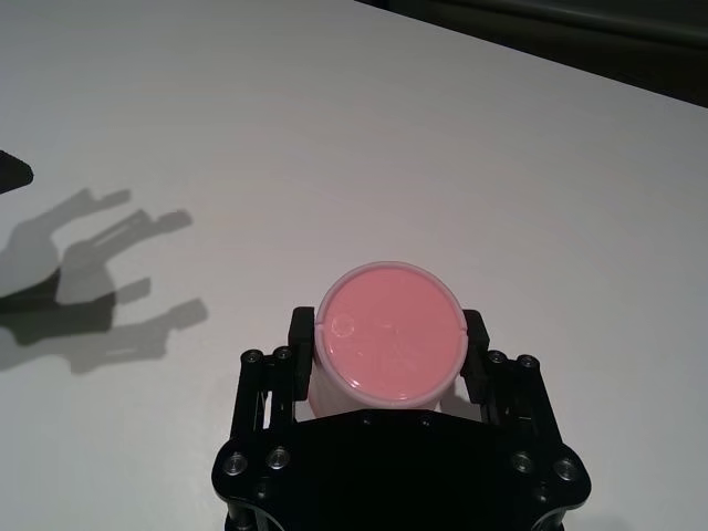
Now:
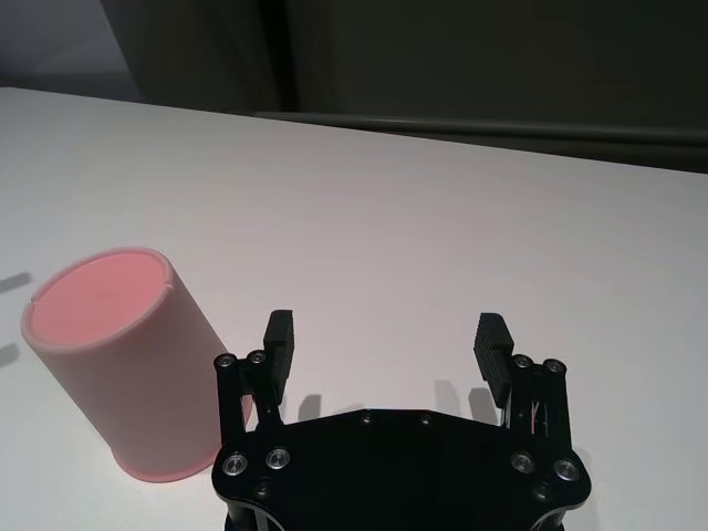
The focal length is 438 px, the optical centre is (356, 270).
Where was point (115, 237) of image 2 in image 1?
[266, 174]
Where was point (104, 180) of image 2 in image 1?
[233, 89]
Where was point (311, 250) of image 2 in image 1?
[487, 225]
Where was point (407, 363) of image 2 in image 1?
[600, 382]
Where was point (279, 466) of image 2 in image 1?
on the gripper
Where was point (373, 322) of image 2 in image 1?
[562, 328]
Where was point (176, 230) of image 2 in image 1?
[332, 174]
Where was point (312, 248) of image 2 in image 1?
[488, 222]
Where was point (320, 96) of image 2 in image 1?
out of view
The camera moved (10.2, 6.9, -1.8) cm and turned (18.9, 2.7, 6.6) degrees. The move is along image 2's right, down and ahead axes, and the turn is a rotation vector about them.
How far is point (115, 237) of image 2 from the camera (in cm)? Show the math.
Match in image 1: (266, 174)
Lens distortion: small
With the camera's turn undone = (266, 174) rotated by (-18.9, -2.7, -6.6) degrees = (243, 332)
Parallax in x = 243 − 115 = 128 px
Pixels from centre = 243 − 356 = -113 px
Depth = (focal length × move right − pixels from centre × move ahead) ÷ parallax = (438 × 10.2 − (-113) × (-1.8)) ÷ 128 = (4467.6 − 203.4) ÷ 128 = 4264.2 ÷ 128 = 33.3 cm
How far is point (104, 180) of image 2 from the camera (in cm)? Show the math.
Match in image 1: (233, 89)
Lens distortion: small
With the camera's turn undone = (233, 89) rotated by (-18.9, -2.7, -6.6) degrees = (209, 256)
Parallax in x = 209 − 104 = 105 px
Pixels from centre = 209 − 356 = -147 px
Depth = (focal length × move right − pixels from centre × move ahead) ÷ parallax = (438 × 10.2 − (-147) × (-1.8)) ÷ 105 = (4467.6 − 264.6) ÷ 105 = 4203 ÷ 105 = 40.0 cm
